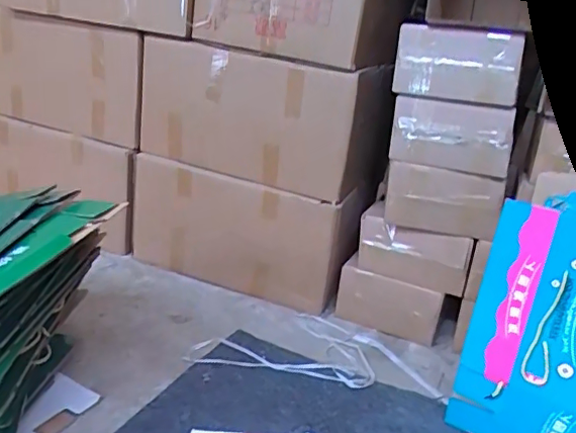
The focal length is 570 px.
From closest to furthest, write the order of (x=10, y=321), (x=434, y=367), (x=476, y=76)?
1. (x=10, y=321)
2. (x=476, y=76)
3. (x=434, y=367)

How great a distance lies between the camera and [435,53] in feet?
4.18

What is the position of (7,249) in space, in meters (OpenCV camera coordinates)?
(-0.407, 0.048, 0.823)

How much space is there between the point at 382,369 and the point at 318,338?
18.5 centimetres

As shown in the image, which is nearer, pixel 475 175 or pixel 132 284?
pixel 475 175

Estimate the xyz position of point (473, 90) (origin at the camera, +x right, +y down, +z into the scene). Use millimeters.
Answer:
(397, -269, 1214)

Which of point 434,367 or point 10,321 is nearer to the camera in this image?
point 10,321

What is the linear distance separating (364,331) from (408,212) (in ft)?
1.11

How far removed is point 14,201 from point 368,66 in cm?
79.3

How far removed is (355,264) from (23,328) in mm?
866

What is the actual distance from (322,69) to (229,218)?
0.51 meters

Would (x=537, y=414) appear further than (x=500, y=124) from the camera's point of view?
No

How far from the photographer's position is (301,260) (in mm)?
1542

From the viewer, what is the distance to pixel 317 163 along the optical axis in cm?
139.8

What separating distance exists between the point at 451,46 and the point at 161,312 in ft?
3.11

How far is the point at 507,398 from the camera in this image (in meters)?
1.07

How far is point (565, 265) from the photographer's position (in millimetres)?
1005

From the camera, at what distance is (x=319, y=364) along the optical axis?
1292mm

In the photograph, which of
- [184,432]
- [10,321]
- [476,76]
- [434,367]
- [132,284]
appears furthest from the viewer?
[132,284]

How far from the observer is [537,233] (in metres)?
1.02

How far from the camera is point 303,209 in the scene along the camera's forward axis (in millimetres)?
1460

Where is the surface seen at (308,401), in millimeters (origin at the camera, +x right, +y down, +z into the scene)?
(43, 380, 1167)

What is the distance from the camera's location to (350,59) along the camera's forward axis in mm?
1230
